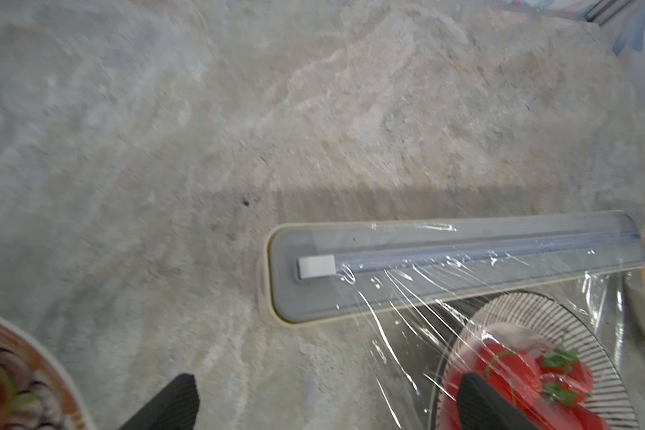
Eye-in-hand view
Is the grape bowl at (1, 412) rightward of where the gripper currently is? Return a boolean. false
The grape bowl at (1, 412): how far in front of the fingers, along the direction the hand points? around 1.5 centimetres
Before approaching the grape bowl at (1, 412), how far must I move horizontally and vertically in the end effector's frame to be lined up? left by 14.1 centimetres, down by 3.9 centimetres
